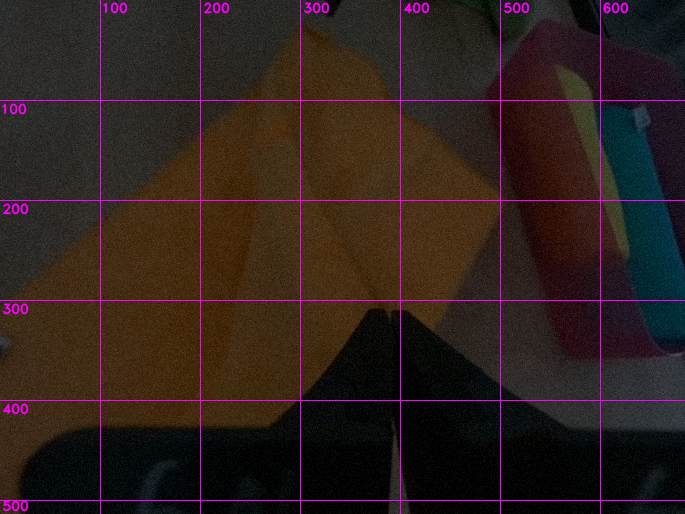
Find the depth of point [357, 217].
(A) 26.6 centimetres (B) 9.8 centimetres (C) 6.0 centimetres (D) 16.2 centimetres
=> (A)
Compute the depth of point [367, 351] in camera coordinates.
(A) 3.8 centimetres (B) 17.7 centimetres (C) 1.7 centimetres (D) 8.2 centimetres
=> (D)
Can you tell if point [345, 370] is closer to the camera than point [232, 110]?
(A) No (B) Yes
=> (B)
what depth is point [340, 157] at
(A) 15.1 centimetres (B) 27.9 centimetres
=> (B)
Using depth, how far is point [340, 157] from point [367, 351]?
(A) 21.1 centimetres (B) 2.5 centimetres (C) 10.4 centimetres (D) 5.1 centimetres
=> (A)
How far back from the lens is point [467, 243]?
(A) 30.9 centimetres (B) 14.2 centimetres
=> (A)
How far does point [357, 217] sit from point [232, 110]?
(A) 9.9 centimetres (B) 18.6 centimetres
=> (A)
